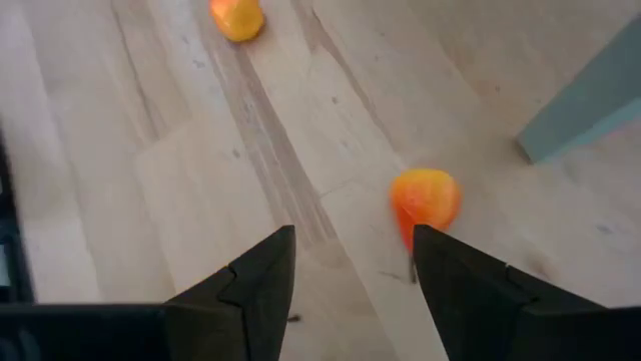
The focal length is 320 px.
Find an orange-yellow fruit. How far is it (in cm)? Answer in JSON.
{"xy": [424, 192], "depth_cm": 13.3}
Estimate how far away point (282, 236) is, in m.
0.10
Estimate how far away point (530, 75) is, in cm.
15.3
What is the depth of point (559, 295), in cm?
6.0
